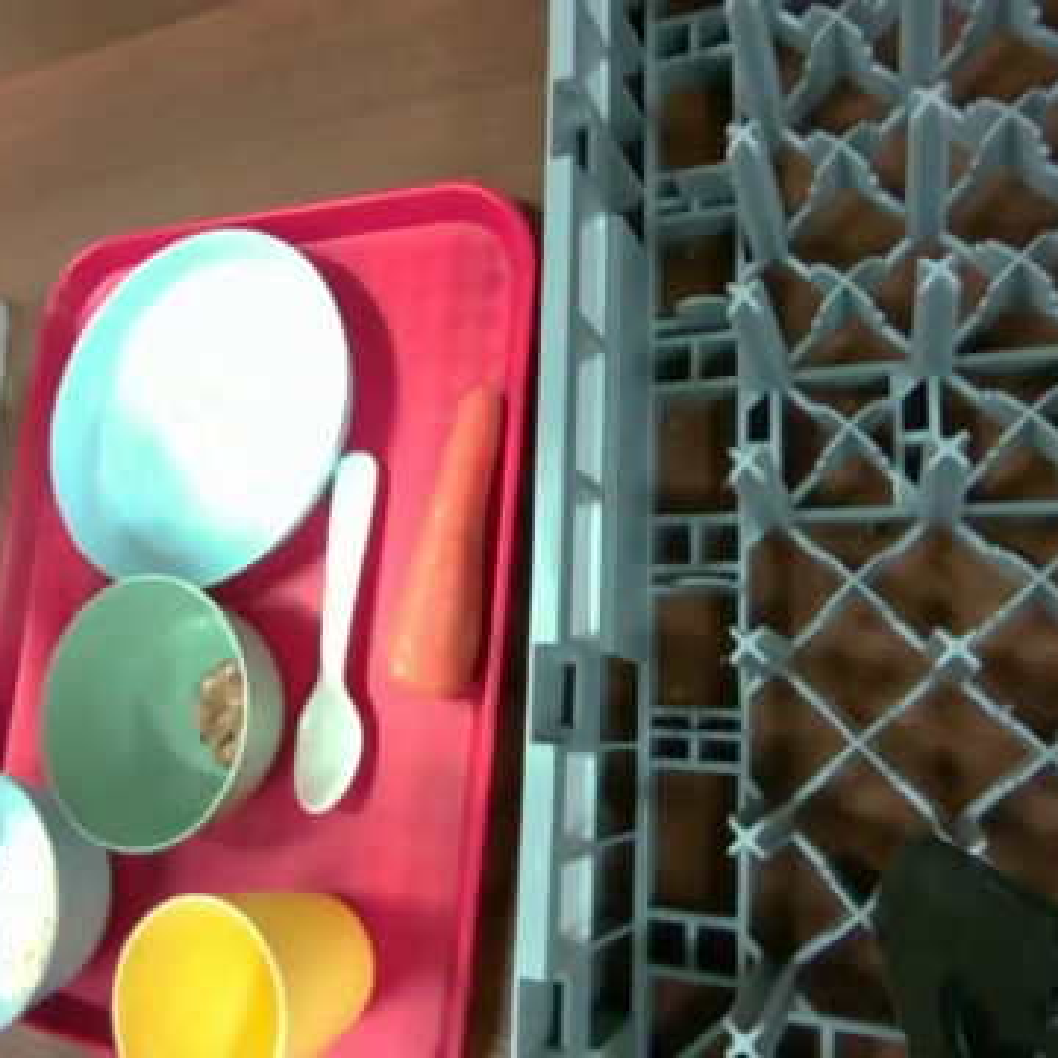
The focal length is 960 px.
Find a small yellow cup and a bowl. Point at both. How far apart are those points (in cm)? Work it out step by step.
Small yellow cup: at (254, 1000), depth ~ 37.4 cm
Bowl: at (145, 783), depth ~ 44.4 cm
Difference in the image plane ~ 9.2 cm
Depth difference = 44.4 - 37.4 = 7.0 cm
Straight-line distance = sqrt(difference in the image plane**2 + depth difference**2) = sqrt(9.2**2 + 7.0**2) = 11.6 cm
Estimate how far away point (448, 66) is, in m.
0.466
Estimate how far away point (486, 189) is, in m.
0.423
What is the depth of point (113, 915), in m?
0.454
